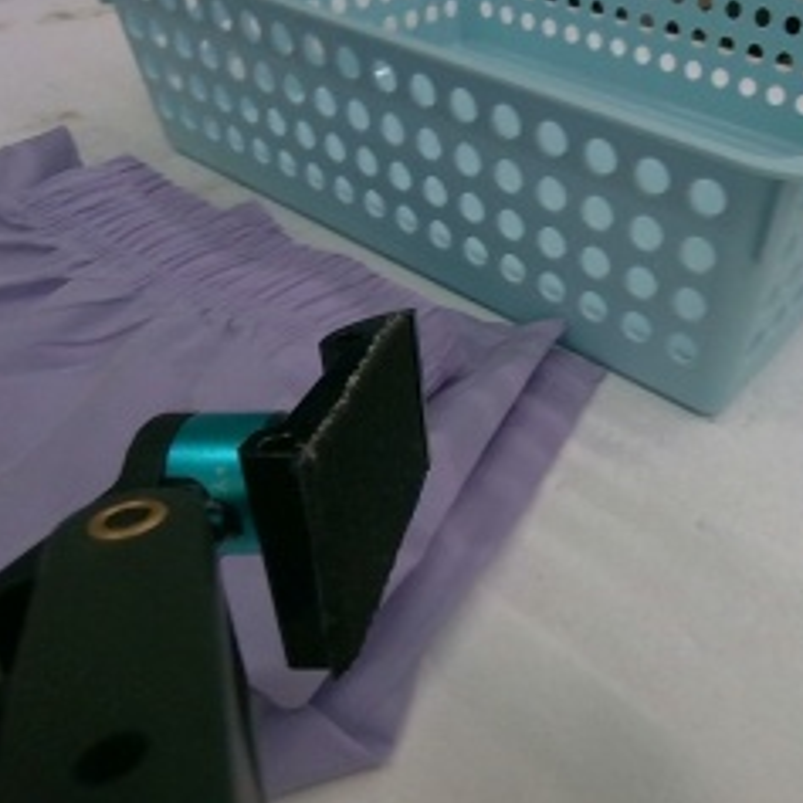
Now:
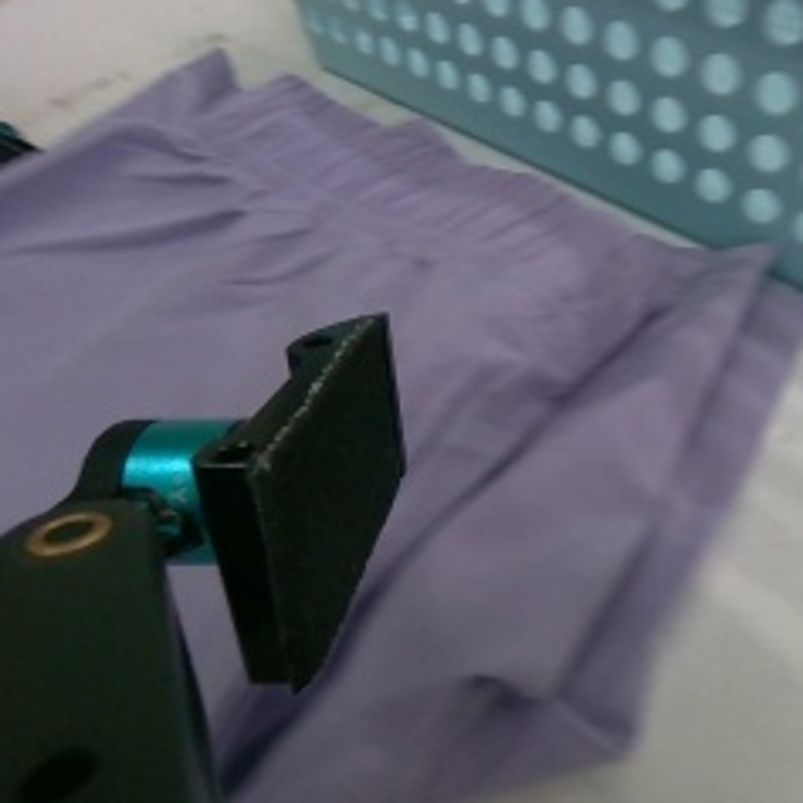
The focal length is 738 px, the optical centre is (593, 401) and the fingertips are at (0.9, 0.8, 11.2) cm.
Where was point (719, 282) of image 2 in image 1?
[512, 351]
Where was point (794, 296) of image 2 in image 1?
[581, 363]
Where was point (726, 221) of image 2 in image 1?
[526, 300]
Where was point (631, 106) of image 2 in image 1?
[442, 199]
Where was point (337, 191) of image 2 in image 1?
[161, 263]
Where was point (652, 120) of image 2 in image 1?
[460, 211]
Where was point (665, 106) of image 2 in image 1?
[468, 200]
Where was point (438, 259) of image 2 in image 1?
[248, 326]
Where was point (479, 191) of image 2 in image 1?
[295, 267]
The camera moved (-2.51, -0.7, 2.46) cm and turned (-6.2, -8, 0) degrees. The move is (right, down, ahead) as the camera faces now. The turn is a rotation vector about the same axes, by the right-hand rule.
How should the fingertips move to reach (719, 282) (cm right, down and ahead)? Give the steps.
Match in image 1: (512, 351)
Lens distortion: small
Corrected for the turn = (512, 351) rotated by (6.2, 8, 0) degrees = (615, 270)
Disparity in x = 615 - 719 = -104 px
Pixels from centre = 615 - 593 = 22 px
Depth = (focal length × move right - pixels from centre × move ahead) / disparity = (738 × (-2.51) - 22 × 2.46) / (-104) = (-1852.38 - 54.12) / (-104) = -1906.5 / (-104) = 18.3 cm
Right of the camera = (x - centre x) × depth / focal length = (719 - 593) × 18.3 / 738 = 3.1 cm
Down from the camera = (y - centre y) × depth / focal length = (282 - 401) × 18.3 / 738 = -3.0 cm
Offset = (right, down, depth) - fingertips = (3.1, -3.0, 18.3) - (0.9, 0.8, 11.2) = (2.2, -3.8, 7.1) cm
Would the fingertips close on that exact spot? no
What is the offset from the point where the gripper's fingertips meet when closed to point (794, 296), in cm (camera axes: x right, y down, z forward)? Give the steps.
Match in image 1: (581, 363)
Lens distortion: small
Corrected for the turn = (581, 363) rotated by (6.2, 8, 0) degrees = (685, 281)
Disparity in x = 685 - 794 = -109 px
Pixels from centre = 685 - 593 = 92 px
Depth = (focal length × move right - pixels from centre × move ahead) / disparity = (738 × (-2.51) - 92 × 2.46) / (-109) = (-1852.38 - 226.32) / (-109) = -2078.7 / (-109) = 19.1 cm
Right of the camera = (x - centre x) × depth / focal length = (794 - 593) × 19.1 / 738 = 5.2 cm
Down from the camera = (y - centre y) × depth / focal length = (296 - 401) × 19.1 / 738 = -2.7 cm
Offset = (right, down, depth) - fingertips = (5.2, -2.7, 19.1) - (0.9, 0.8, 11.2) = (4.3, -3.5, 7.9) cm
Would the fingertips close on that exact spot? no
